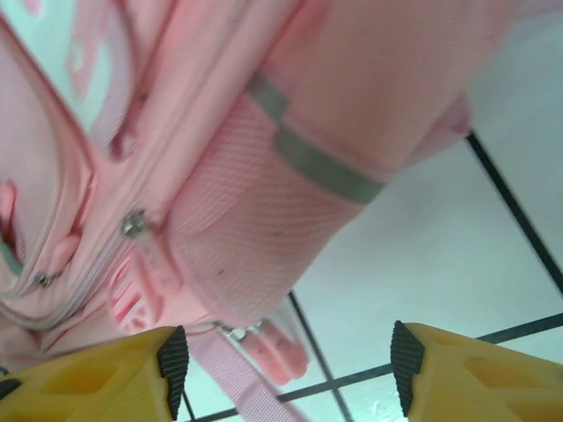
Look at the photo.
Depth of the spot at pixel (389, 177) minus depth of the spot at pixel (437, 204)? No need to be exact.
-1 in

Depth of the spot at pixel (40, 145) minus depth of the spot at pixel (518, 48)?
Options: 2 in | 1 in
2 in

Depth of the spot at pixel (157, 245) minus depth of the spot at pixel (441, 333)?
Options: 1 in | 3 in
3 in

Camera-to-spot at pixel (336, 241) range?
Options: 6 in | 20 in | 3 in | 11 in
6 in

